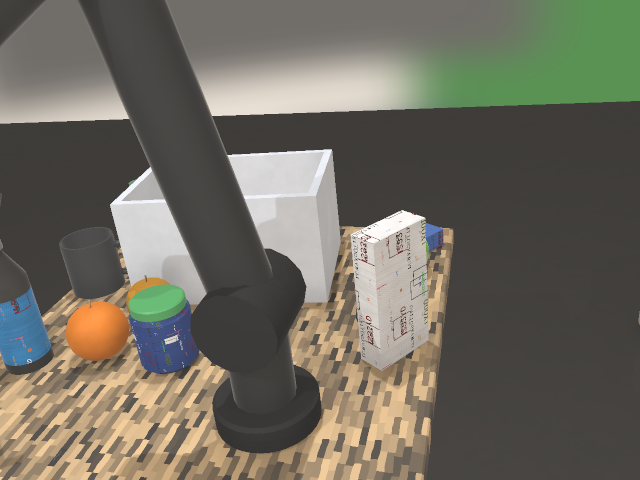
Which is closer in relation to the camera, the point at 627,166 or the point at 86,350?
the point at 86,350

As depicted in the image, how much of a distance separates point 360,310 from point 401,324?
55 mm

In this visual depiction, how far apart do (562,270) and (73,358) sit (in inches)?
92.82

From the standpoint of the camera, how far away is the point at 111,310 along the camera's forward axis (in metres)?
0.84

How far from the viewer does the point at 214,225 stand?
592 millimetres

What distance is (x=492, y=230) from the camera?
318.9 centimetres

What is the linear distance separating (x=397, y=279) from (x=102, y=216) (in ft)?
11.30

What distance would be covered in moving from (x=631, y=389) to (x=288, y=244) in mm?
1634

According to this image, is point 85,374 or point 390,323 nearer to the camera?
point 390,323

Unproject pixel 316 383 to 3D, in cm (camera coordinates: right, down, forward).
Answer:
(-0.4, 16.3, 72.1)

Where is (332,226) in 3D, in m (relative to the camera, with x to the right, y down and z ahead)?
(0.020, -0.022, 1.018)

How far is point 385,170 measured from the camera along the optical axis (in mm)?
4120

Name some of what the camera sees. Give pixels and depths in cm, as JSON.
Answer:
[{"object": "mug", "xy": [93, 262], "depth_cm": 99.5}]

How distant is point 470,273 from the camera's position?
2.83 metres

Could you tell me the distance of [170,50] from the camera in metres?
0.55

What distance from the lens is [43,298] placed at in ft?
9.87

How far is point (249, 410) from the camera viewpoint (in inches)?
26.86

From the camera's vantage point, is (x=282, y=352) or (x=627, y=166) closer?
(x=282, y=352)
